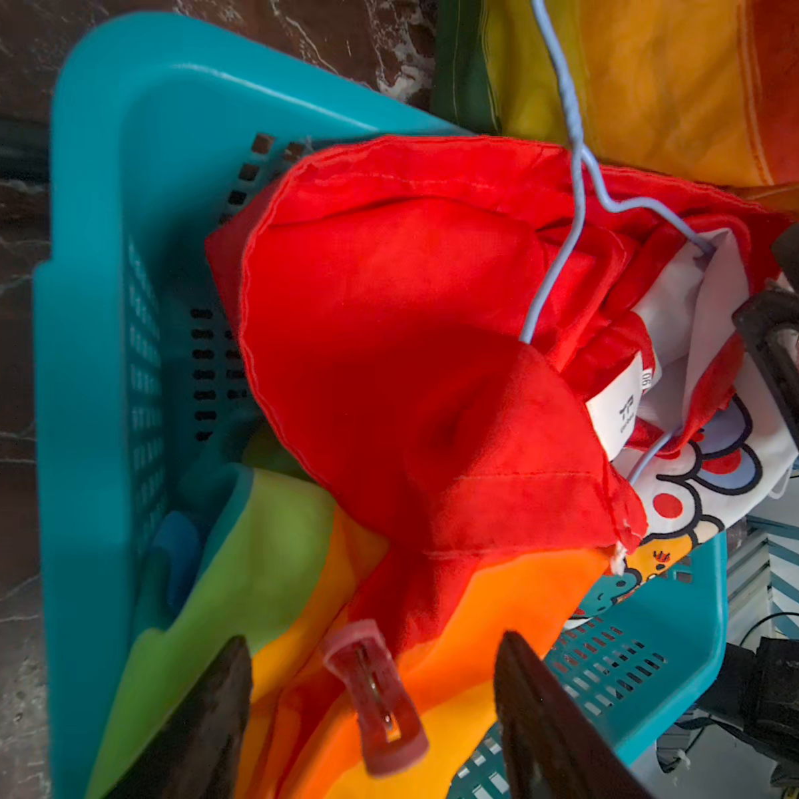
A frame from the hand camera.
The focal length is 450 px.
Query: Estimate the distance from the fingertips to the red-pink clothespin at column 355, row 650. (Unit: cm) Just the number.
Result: 1.3
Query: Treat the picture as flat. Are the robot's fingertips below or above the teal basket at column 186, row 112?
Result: below
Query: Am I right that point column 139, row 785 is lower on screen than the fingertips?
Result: yes
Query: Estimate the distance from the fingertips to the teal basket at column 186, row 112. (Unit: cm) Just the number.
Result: 13.6
